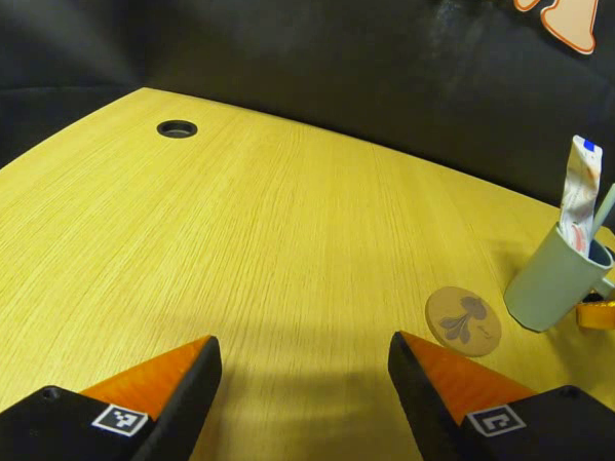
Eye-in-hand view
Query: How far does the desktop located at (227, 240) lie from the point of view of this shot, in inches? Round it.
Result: Depth: 11 inches.
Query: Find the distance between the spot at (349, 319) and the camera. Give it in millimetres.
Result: Maybe 239 millimetres.
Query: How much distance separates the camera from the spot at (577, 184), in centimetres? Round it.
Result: Maybe 20 centimetres.
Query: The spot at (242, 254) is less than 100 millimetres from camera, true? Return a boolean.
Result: False
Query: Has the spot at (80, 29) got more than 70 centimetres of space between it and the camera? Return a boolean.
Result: False
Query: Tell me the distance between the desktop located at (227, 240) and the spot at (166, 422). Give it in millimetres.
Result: Around 200 millimetres.
